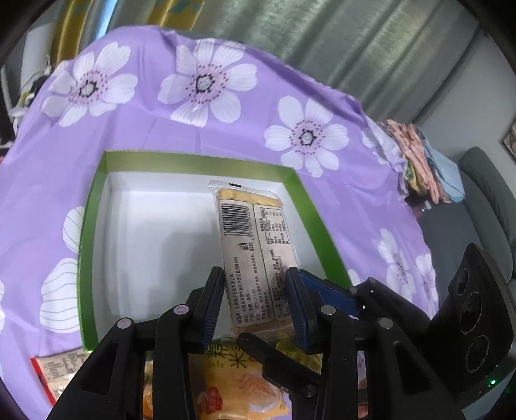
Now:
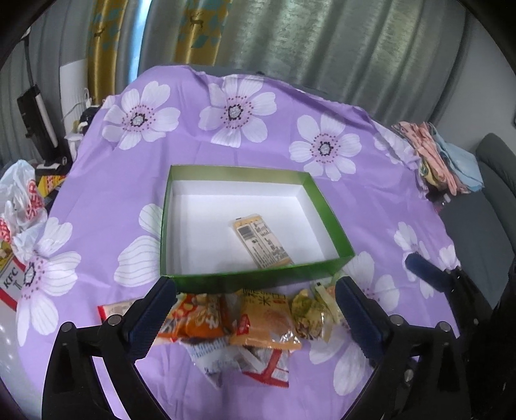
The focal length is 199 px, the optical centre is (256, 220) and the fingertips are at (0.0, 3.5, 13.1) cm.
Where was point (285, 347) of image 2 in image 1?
[269, 416]
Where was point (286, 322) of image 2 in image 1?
[269, 389]
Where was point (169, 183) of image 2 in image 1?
[101, 178]
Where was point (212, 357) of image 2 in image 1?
out of view
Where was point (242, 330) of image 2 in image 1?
[212, 408]
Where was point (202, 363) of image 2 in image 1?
out of view
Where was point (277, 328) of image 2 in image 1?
[258, 399]
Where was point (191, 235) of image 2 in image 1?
[132, 252]
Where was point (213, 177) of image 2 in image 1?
[164, 169]
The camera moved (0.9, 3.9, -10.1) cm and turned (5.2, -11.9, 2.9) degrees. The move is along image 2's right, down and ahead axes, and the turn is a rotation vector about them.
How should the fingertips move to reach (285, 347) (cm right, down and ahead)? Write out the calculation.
Match in image 1: (269, 416)
Lens distortion: too large to triangulate
Depth ≈ 19.4 cm
Right of the camera ≈ 3.4 cm
Down from the camera ≈ 14.5 cm
Offset = (right, down, depth) − fingertips = (3.4, 14.5, 19.4) − (0.0, 3.5, 13.1) = (3.4, 11.0, 6.3) cm
If I closed now, would that point be between the fingertips? no
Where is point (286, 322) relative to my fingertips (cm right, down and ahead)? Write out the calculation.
Match in image 1: (269, 389)
Lens distortion: too large to triangulate
Depth ≈ 21.0 cm
Right of the camera ≈ 3.6 cm
Down from the camera ≈ 11.9 cm
Offset = (right, down, depth) − fingertips = (3.6, 11.9, 21.0) − (0.0, 3.5, 13.1) = (3.6, 8.4, 7.9) cm
If I closed now, would that point be between the fingertips? no
